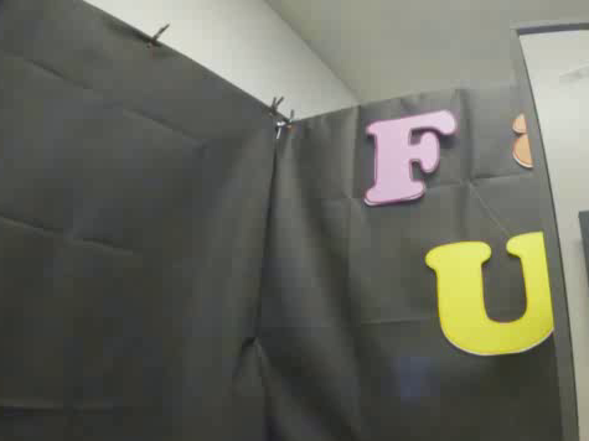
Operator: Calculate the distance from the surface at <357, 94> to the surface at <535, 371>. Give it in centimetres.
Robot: Looks like 299.3 centimetres.
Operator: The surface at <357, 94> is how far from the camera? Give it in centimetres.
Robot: The surface at <357, 94> sits about 324.1 centimetres away.
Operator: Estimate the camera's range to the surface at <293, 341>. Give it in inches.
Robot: 42.5 inches.
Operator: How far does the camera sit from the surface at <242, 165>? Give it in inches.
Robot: Roughly 52.9 inches from the viewpoint.
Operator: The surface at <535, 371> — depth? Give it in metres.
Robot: Close to 0.722 metres.
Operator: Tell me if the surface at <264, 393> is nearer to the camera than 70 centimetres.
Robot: no
